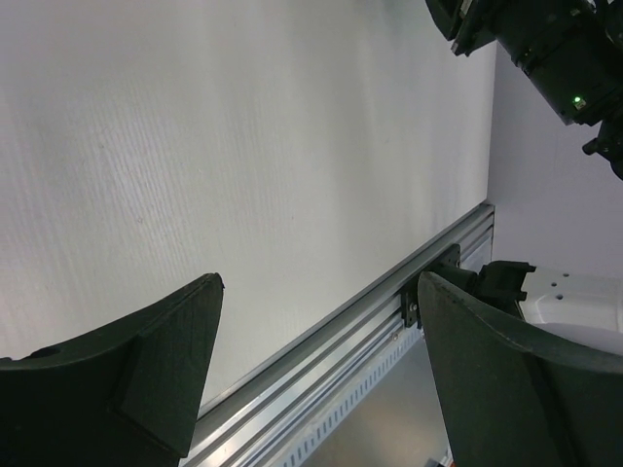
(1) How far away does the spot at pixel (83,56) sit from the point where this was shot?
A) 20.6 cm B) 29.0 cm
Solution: A
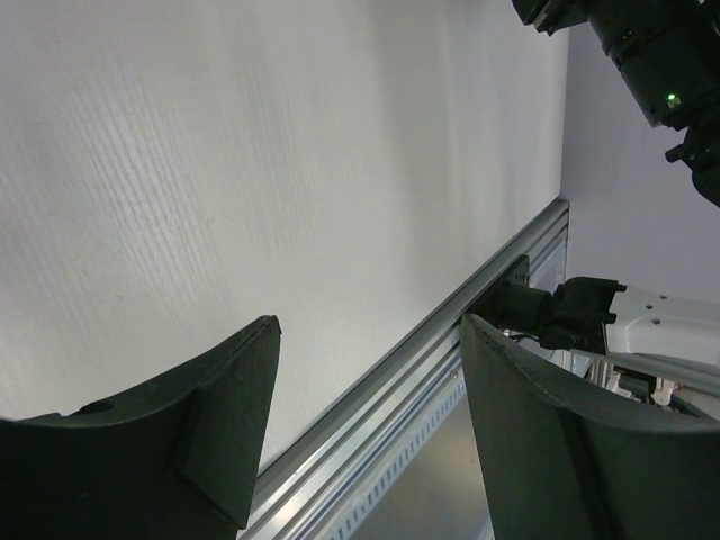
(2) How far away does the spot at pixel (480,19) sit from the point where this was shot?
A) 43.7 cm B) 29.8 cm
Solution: A
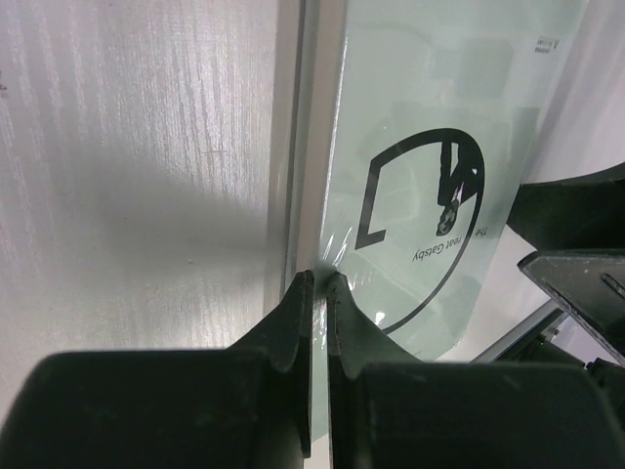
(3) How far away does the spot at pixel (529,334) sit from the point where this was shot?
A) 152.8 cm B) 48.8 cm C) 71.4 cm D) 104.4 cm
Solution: B
